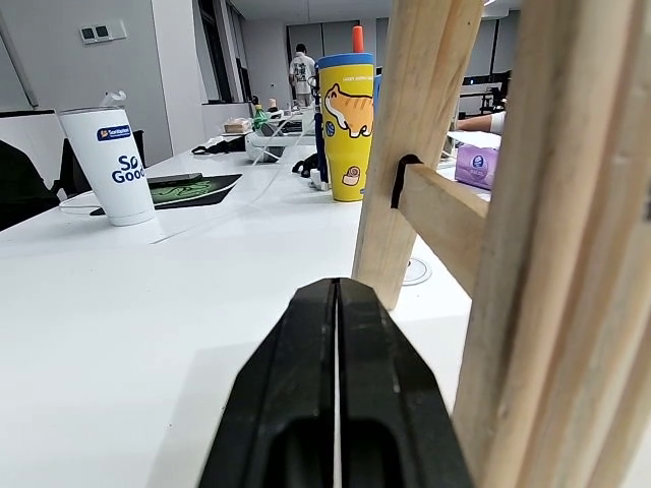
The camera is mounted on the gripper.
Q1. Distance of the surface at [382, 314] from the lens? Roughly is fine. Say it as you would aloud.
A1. Eight centimetres

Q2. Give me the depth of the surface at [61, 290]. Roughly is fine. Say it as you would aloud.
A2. Thirty-one centimetres

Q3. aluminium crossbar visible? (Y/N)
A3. N

